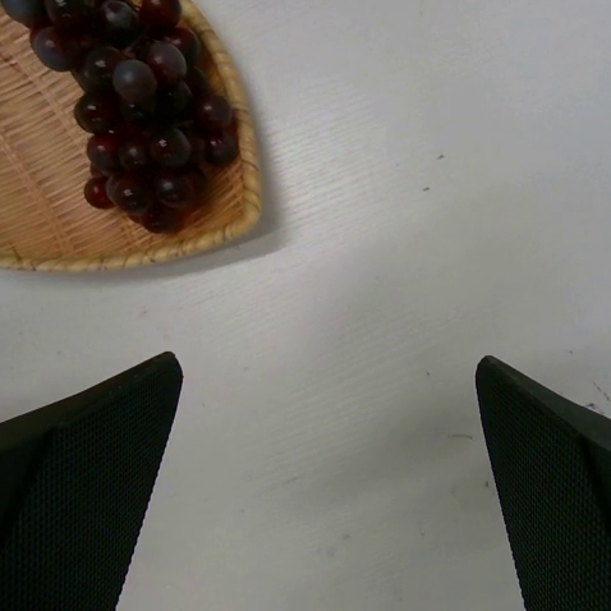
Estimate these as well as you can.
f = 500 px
Is the fruit bowl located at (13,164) right of the gripper or left of it?
Answer:
left
remaining fingertip advance to the fruit bowl in cm? No need to be exact.
Answer:
18 cm
